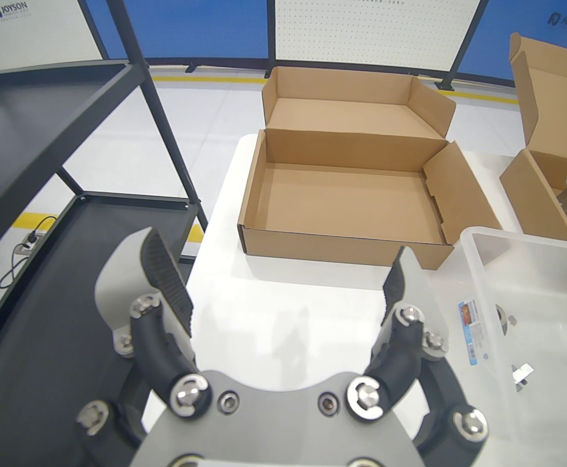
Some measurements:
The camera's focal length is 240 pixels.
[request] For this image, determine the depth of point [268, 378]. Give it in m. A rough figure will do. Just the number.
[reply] 0.26
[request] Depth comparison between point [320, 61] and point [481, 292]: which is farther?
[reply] point [320, 61]
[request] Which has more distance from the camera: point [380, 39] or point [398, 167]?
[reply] point [380, 39]
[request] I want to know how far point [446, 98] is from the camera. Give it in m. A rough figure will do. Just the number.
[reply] 0.44
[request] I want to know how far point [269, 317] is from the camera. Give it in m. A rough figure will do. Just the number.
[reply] 0.29
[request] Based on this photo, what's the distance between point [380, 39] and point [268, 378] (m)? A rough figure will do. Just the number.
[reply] 2.19
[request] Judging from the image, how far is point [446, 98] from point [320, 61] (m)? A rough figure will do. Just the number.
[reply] 1.71
